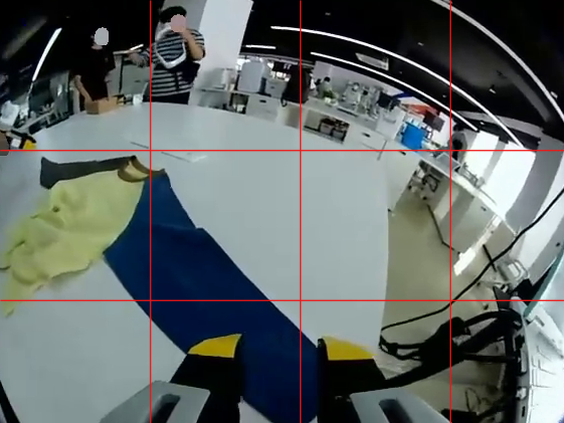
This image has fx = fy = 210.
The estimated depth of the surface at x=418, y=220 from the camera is 2.3 m.
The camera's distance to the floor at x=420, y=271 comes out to 1.5 m.
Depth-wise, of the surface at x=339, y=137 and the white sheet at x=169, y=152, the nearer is the white sheet at x=169, y=152.
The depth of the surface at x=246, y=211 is 0.3 m.
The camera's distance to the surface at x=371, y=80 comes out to 4.7 m.
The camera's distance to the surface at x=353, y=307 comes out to 0.2 m.
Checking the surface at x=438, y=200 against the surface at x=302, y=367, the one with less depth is the surface at x=302, y=367.
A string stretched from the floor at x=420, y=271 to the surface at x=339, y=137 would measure 3.7 m.
